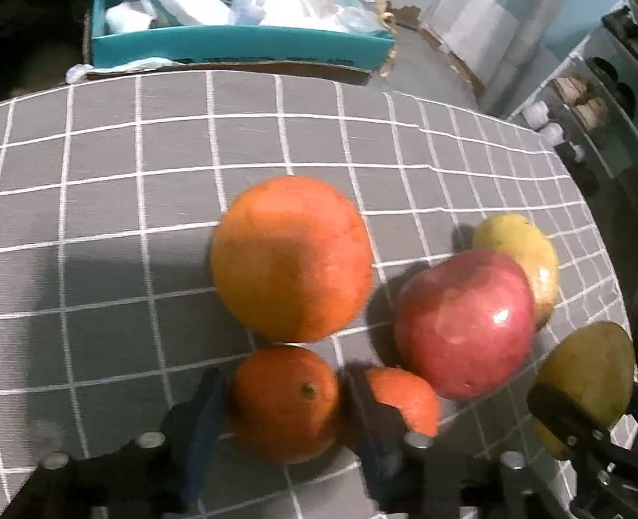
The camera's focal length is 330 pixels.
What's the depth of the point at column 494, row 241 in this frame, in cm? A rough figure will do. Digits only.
18
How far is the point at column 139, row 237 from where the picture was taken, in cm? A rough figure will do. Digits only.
14
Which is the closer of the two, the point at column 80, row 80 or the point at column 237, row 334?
point at column 237, row 334
